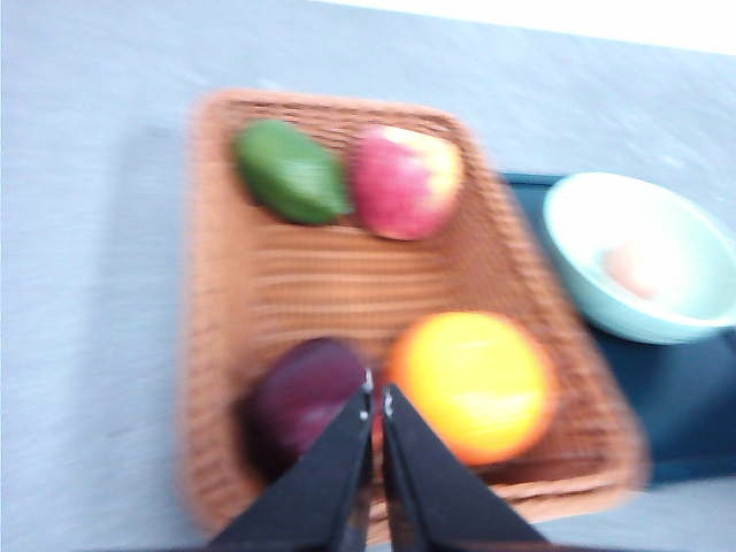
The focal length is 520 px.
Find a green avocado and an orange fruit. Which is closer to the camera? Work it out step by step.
Green avocado: at (292, 175), depth: about 33.1 cm
Orange fruit: at (474, 373), depth: about 24.0 cm
Comparison: 24.0 < 33.1
Closer: orange fruit
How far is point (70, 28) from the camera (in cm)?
49.5
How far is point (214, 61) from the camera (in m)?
0.509
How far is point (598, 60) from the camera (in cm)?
70.0
